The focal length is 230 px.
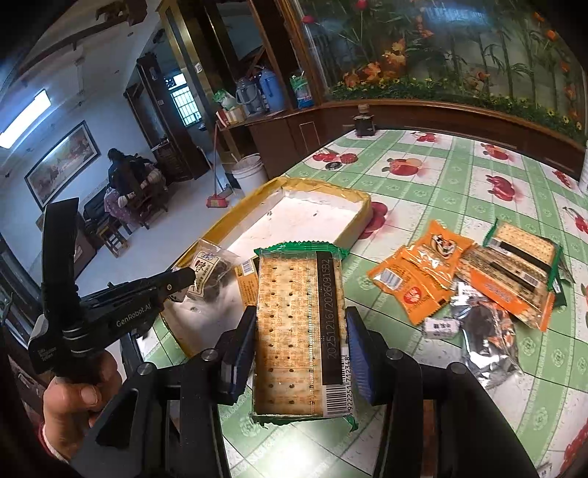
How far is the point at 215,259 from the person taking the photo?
283 mm

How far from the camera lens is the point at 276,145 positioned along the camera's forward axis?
155.4 centimetres

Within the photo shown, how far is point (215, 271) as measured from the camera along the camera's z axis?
11.03 inches

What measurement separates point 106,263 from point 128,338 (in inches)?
131.27

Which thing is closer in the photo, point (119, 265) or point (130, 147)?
point (119, 265)

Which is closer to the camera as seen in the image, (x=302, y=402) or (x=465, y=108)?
(x=302, y=402)

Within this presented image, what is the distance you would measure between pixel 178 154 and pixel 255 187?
2300mm

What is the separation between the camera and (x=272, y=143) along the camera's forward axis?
1562 mm

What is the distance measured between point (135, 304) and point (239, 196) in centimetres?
233.0

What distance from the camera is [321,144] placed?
146.1 cm

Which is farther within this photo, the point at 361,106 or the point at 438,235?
the point at 361,106

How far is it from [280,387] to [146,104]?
5149mm

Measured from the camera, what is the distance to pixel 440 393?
56mm

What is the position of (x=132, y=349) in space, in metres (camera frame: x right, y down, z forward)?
(-0.254, 0.145, 0.249)

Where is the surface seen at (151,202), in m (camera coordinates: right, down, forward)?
(-2.172, -0.745, 2.725)

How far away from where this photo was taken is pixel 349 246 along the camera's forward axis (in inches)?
10.76

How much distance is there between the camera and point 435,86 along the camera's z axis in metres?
0.799
